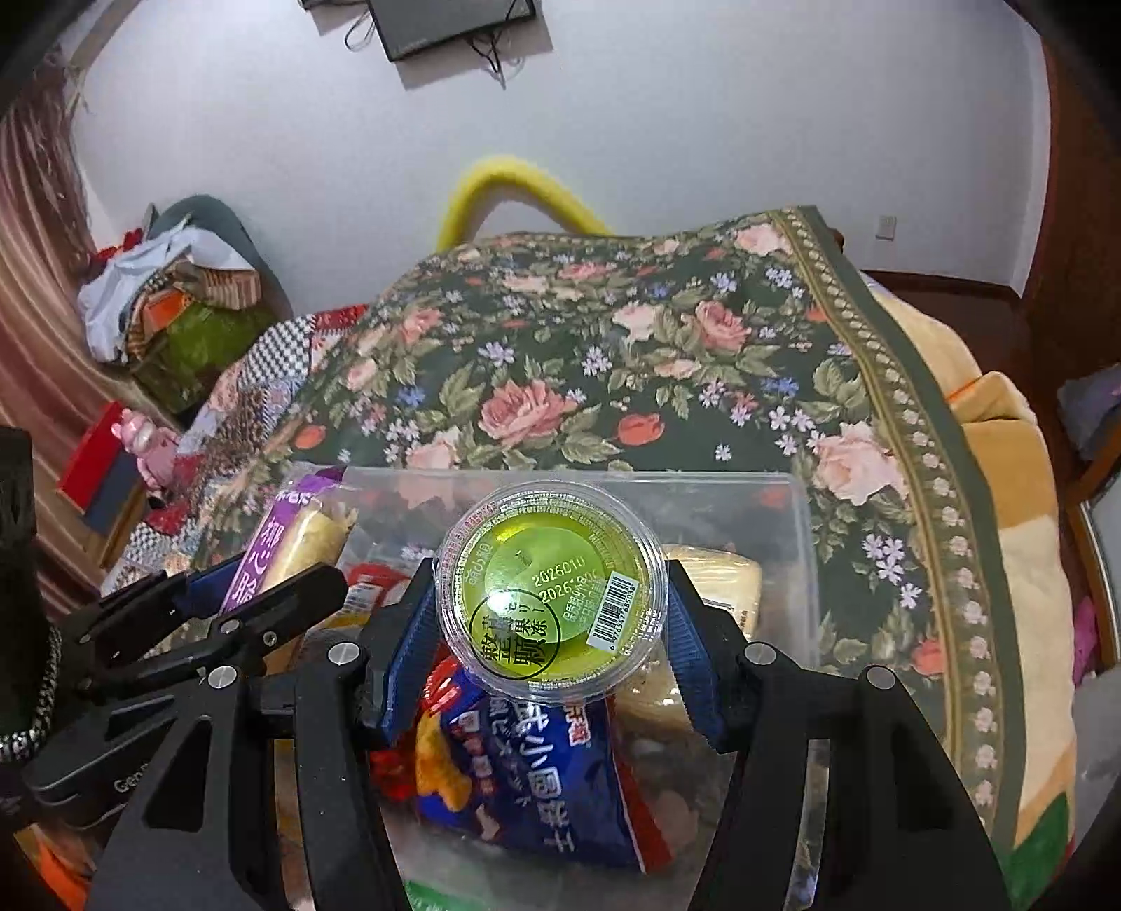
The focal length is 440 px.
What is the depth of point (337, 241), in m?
1.169
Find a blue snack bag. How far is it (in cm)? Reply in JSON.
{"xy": [527, 776], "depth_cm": 11.4}
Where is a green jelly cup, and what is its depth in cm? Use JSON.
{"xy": [551, 577], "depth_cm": 9.8}
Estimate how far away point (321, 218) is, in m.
1.100
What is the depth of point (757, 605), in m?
0.147
